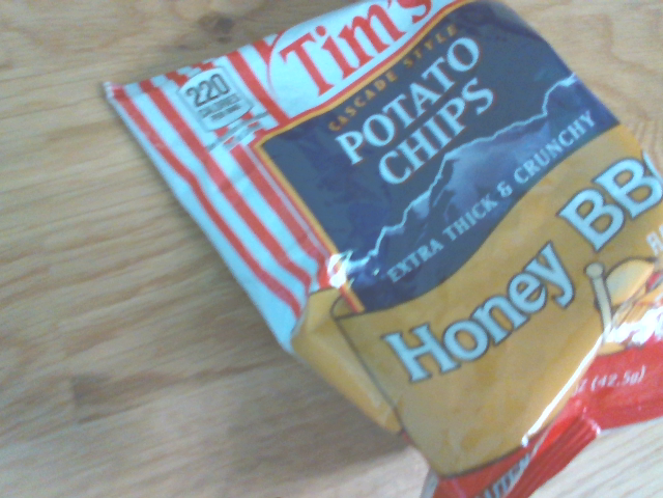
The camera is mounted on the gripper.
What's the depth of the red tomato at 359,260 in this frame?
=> Can't see any red tomato
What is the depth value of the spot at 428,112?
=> About 0.191 m
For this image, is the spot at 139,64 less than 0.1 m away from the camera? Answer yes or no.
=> No
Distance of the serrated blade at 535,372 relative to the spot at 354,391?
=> No serrated blade visible
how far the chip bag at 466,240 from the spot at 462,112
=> About 0.040 m
